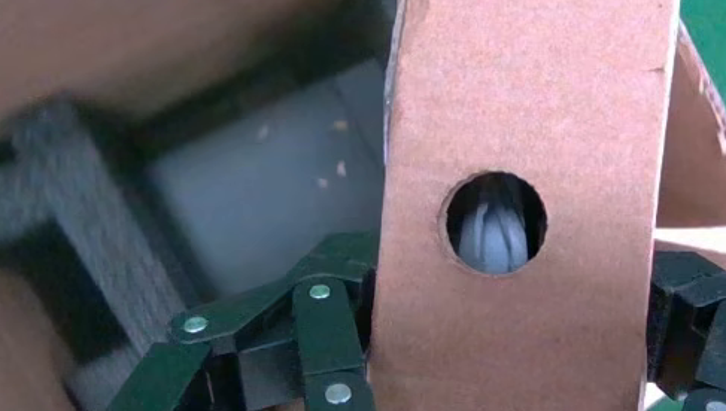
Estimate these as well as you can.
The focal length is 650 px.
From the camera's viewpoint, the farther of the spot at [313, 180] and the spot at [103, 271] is the spot at [313, 180].
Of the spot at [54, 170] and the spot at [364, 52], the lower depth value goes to the spot at [54, 170].
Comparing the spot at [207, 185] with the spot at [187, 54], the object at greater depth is the spot at [207, 185].
